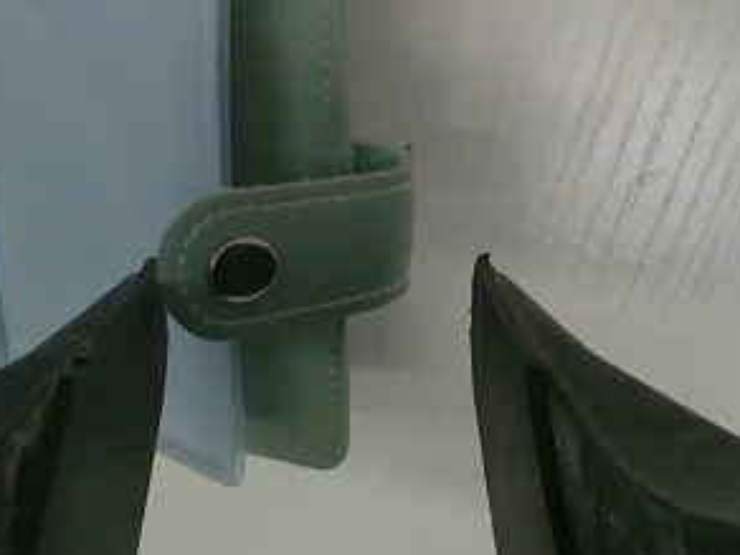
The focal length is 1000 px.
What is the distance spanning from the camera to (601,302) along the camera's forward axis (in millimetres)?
197

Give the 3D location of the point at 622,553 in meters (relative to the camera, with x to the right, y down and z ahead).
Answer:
(0.017, 0.019, 0.070)

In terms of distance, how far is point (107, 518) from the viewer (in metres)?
0.117

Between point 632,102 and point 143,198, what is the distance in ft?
0.287

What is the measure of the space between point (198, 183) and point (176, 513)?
0.105 metres

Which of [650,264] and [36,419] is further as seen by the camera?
[650,264]

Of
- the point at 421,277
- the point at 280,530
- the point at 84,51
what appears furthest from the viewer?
the point at 280,530

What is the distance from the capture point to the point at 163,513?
22.9cm

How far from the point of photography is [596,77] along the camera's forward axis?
0.575 ft

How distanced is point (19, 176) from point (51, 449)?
89 mm

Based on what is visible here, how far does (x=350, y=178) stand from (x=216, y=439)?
55 mm

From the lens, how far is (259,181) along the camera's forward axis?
151mm

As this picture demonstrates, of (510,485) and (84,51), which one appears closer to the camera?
(510,485)

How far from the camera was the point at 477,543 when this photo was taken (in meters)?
0.227

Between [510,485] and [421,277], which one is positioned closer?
[510,485]

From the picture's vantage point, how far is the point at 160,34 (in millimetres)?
140

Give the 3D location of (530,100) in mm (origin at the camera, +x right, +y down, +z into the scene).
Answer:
(29, -32, 178)

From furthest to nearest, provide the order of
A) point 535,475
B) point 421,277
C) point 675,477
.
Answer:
point 421,277
point 535,475
point 675,477

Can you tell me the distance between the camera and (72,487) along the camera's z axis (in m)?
0.102

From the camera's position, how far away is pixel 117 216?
0.161 m

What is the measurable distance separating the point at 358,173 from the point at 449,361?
6.4cm

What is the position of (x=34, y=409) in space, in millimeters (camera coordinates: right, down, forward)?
(-32, 12, 95)

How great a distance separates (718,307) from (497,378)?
0.086 m
